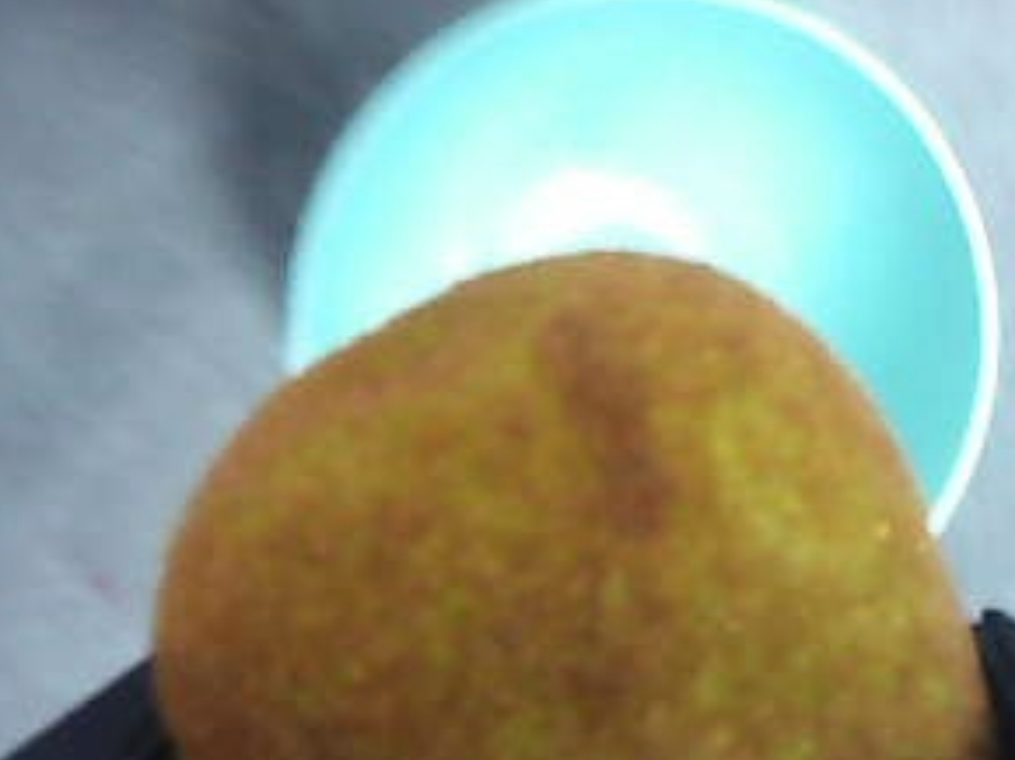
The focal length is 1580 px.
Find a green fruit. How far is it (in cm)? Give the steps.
Location: (572, 698)
Edge pixels: (159, 688), (981, 688)
Apparent span = 981 - 159 = 822 px
True span: about 5.4 cm
Distance from the camera = focal length * true span / apparent span = 1580 * 5.4 / 822 = 10.4 cm
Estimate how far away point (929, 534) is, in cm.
11.0
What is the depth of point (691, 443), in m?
0.100
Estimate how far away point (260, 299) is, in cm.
31.1
